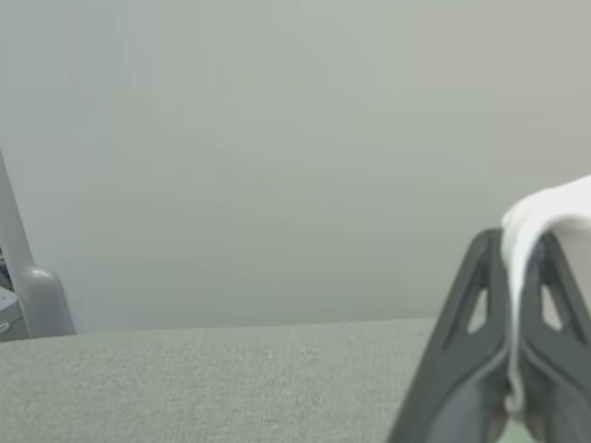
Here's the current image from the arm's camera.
Checking: how far is the point at [292, 287] from my camera right now (inches)? 30.6
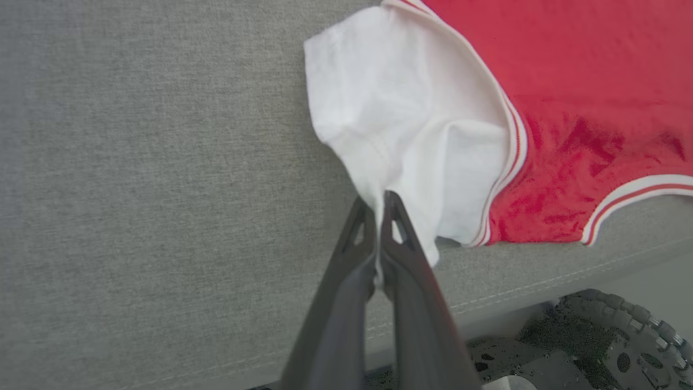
Checking: how far is the point at [562, 348] from my camera right now (inches)? 16.7
